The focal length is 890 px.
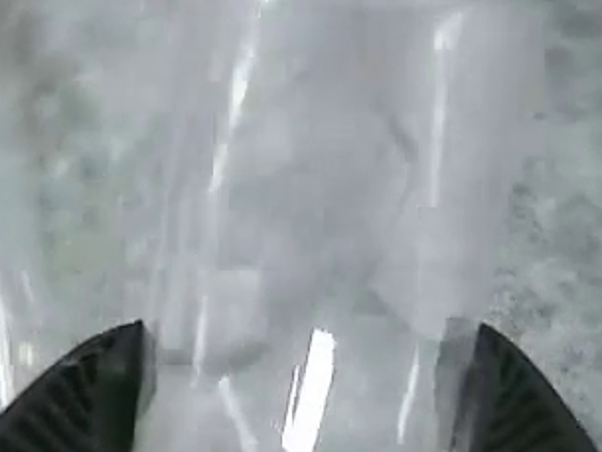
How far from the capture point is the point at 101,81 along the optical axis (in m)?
0.185

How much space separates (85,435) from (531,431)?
0.179ft

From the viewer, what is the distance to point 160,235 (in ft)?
0.622

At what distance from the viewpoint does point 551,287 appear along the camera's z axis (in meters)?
0.181

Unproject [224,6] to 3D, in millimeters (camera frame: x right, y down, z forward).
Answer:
(-15, -44, 178)

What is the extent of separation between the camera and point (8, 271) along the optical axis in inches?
7.72

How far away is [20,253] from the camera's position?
0.195m

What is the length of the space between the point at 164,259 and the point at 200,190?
0.017 meters

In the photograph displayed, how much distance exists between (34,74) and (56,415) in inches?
3.90

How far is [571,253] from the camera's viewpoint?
17.9 cm

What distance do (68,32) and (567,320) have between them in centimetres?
11.9

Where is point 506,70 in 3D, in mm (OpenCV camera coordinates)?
(40, -31, 173)

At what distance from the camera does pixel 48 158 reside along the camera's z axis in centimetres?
19.0

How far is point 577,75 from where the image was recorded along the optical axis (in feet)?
0.565

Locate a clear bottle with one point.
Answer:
(332, 129)
